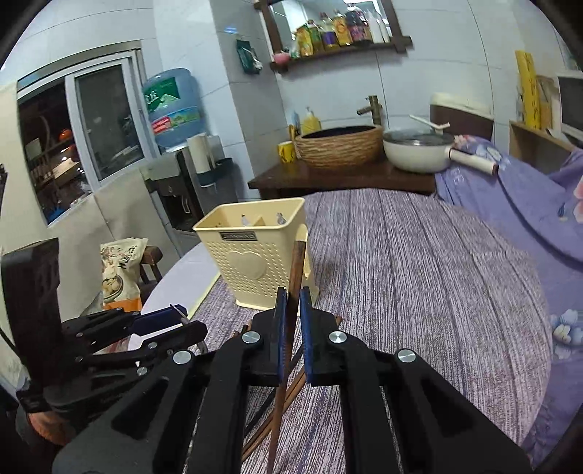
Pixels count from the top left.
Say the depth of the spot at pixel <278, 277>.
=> Around 28.3 cm
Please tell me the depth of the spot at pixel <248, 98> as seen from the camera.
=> Around 94.5 cm
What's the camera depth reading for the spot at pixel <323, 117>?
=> Around 112.1 cm
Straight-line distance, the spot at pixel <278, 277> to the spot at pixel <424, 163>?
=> Around 63.5 cm
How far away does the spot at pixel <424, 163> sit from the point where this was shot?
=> Around 62.0 cm
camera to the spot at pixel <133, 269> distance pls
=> Around 56.7 cm
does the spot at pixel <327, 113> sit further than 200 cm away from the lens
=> No
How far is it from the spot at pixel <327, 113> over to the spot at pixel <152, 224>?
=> Around 114.6 cm
